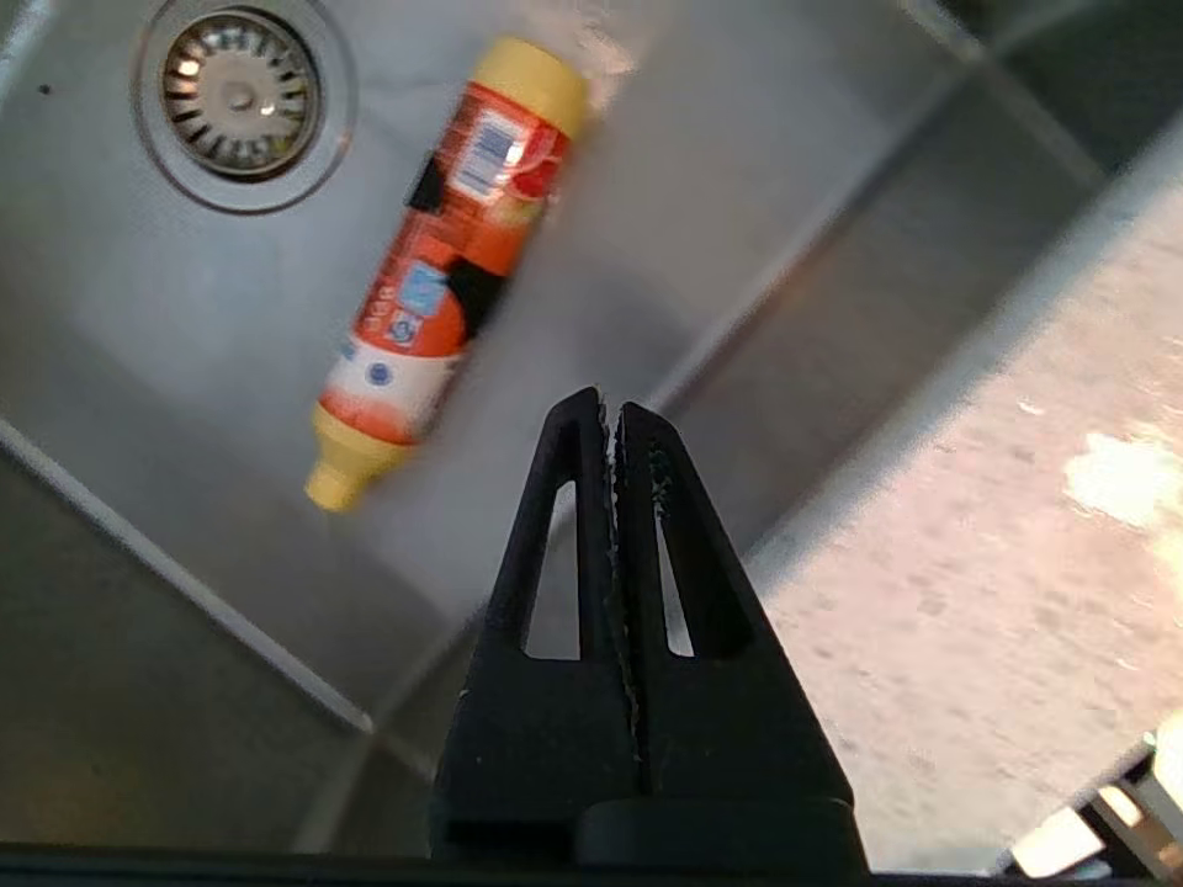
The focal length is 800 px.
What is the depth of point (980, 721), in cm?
20.5
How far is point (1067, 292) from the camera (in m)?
0.182
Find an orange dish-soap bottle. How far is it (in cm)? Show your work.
Pixel: (476, 201)
Edge pixels: (327, 509), (547, 53)
Size in the image = sqrt((547 - 327)^2 + (509 - 53)^2) = 506 px
Real size ≈ 23.2 cm
Distance from the camera = focal length * real size / size in the image = 800 * 23.2 / 506 = 36.7 cm
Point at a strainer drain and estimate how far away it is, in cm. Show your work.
Pixel: (240, 84)
Edge pixels: (165, 90), (318, 97)
Size in the image = sqrt((318 - 165)^2 + (97 - 90)^2) = 153 px
Real size ≈ 7.8 cm
Distance from the camera = focal length * real size / size in the image = 800 * 7.8 / 153 = 40.8 cm
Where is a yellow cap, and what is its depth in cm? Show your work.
Pixel: (519, 69)
Edge pixels: (487, 53), (586, 110)
Size in the image = sqrt((586 - 487)^2 + (110 - 53)^2) = 114 px
Real size ≈ 4.9 cm
Distance from the camera = focal length * real size / size in the image = 800 * 4.9 / 114 = 34.4 cm
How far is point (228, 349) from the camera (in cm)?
42.3
